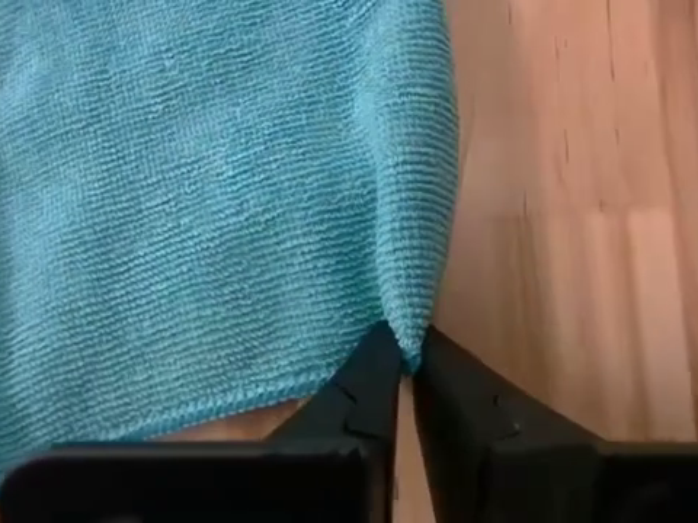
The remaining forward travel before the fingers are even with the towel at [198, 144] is 2.0 centimeters.
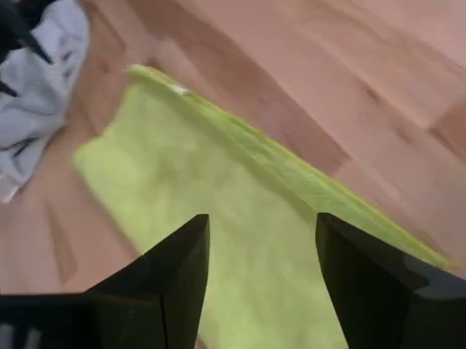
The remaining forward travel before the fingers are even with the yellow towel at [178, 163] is 18.0 centimeters.
